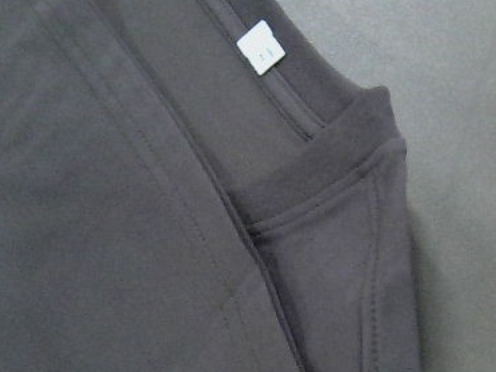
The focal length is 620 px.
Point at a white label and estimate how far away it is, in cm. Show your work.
Pixel: (259, 47)
Opposite edges: (247, 57), (274, 38)
Apparent size = sqrt((274 - 247)**2 + (57 - 38)**2) = 33 px
Physical size ~ 1.3 cm
Distance = focal length * physical size / apparent size = 620 * 1.3 / 33 = 24.4 cm
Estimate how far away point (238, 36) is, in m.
0.246
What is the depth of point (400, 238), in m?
0.218
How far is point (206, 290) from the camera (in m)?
0.236
